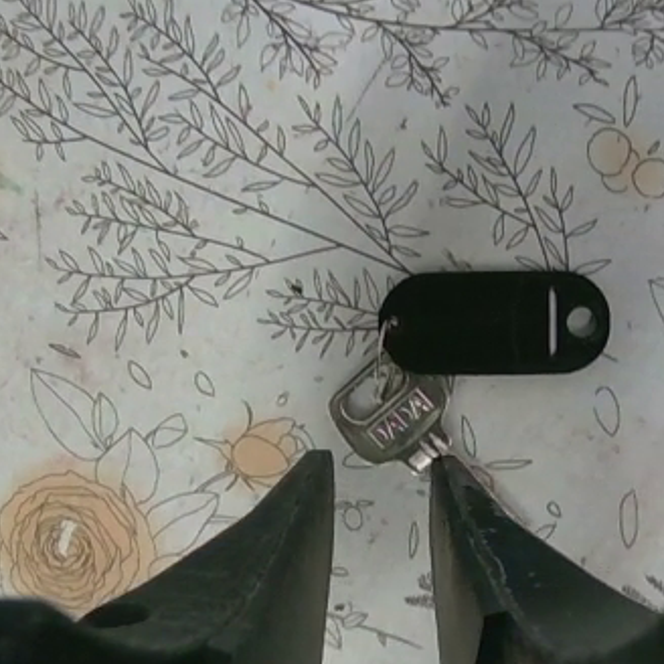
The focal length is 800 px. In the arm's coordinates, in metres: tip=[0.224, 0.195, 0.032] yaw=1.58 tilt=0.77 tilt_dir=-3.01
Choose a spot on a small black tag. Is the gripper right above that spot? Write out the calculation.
Small black tag: pixel (454, 322)
Going straight down, the gripper lands at: (396, 448)
Gap right in the picture ≈ 0.013 m
Gap up in the picture ≈ 0.028 m
Picture right, in the arm's axes = (cos(yaw), sin(yaw)) = (cos(1.58), sin(1.58)) = (-0.009, 1.000)
Picture up, in the arm's axes = (-sin(yaw), cos(yaw)) = (-1.000, -0.009)
Move = gap right · picture right + gap up · picture up = 0.013 · (-0.009, 1.000) + 0.028 · (-1.000, -0.009) = (-0.028, 0.013) m
Goal = tip + move = (0.224, 0.195) + (-0.028, 0.013) = (0.196, 0.208) m
Length of the move = √((-0.028)² + 0.013²) = 0.031 m
Lined up (within 0.02 m)? 0.031 ≥ 0.02, so no
